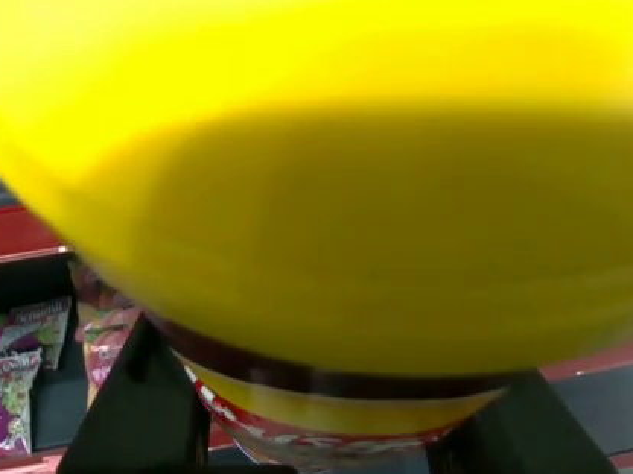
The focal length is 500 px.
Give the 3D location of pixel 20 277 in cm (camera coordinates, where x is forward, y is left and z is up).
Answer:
(74.7, 47.5, -6.5)

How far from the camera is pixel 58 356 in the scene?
0.687m

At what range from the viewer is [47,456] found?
596 mm

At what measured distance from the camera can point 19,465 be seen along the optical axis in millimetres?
590

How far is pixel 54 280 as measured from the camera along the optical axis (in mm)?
770

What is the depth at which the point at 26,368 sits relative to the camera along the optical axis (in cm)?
64.8

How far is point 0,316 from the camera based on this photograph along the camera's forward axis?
741 millimetres

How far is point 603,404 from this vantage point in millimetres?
1062

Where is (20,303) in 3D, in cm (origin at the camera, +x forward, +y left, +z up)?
(76.6, 48.8, -11.0)

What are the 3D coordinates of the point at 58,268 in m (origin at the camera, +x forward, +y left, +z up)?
(0.755, 0.414, -0.051)

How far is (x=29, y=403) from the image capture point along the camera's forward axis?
0.626m

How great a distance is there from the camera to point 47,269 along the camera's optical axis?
2.450 ft
